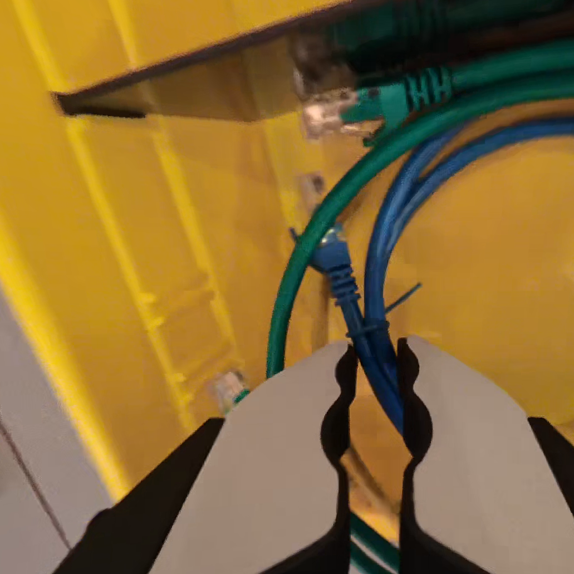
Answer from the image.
In the comparison between point (x=27, y=427) and the yellow bin at pixel (x=133, y=16), the closer to the camera is the yellow bin at pixel (x=133, y=16).
Between point (x=207, y=312) and point (x=418, y=332), the more distant from the lens is point (x=418, y=332).
The depth of point (x=43, y=195) is 0.112 m.
The yellow bin at pixel (x=133, y=16) lies at a distance from point (x=418, y=332) of about 0.125 m.
The direct distance between point (x=79, y=300) and point (x=27, y=427) works out to 0.241 m.
The distance between the lens and point (x=79, y=300) is 0.113 m.
Measured point to point, point (x=43, y=195) and point (x=207, y=312) are 0.050 m apart.
